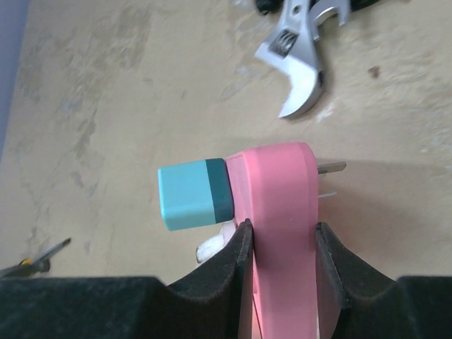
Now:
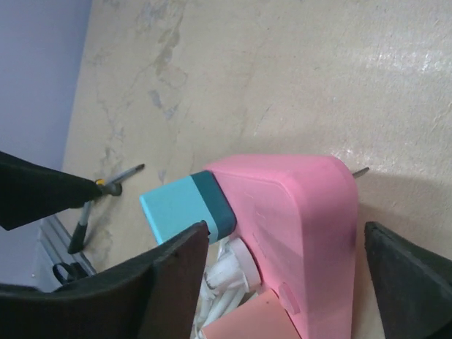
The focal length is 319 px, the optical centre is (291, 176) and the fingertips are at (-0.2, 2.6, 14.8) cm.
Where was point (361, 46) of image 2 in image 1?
[223, 133]
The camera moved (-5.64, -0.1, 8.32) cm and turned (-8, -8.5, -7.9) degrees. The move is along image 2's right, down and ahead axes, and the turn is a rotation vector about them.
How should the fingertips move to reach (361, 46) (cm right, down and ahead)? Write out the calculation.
In image 1: (223, 133)
Lens distortion: small
Corrected for the turn = (223, 133) rotated by (8, 8.5, 7.9) degrees = (280, 82)
Disparity in x = 280 - 361 = -81 px
Pixels from centre = 280 - 291 = -11 px
Depth = (focal length * move right - pixels from centre * move ahead) / disparity = (319 * (-5.64) - (-11) * 8.32) / (-81) = (-1799.16 - (-91.52)) / (-81) = -1707.64 / (-81) = 21.1 cm
Right of the camera = (x - centre x) * depth / focal length = (361 - 291) * 21.1 / 319 = 4.6 cm
Down from the camera = (y - centre y) * depth / focal length = (46 - 176) * 21.1 / 319 = -8.6 cm
Offset = (right, down, depth) - fingertips = (4.6, -8.6, 21.1) - (-0.2, 2.6, 14.8) = (4.8, -11.2, 6.3) cm
Between the fingers? no
